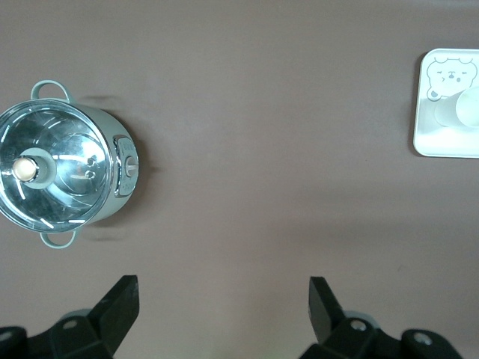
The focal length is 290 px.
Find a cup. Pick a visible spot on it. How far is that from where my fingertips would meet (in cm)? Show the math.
Where the fingertips would meet: pixel (223, 292), depth ≈ 16.4 cm
Cup: pixel (456, 111), depth ≈ 52.9 cm
Forward = object depth - fingertip depth = 52.9 - 16.4 = 36.5 cm
Right of the fingertips ≈ 40.6 cm
Down from the fingertips ≈ -19.3 cm
Straight-line distance = √(forward² + right² + down²) = √(36.5² + 40.6² + (-19.3)²) = 57.9 cm
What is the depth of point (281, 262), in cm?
66.0
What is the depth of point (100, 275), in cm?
67.8
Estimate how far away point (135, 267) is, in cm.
67.3
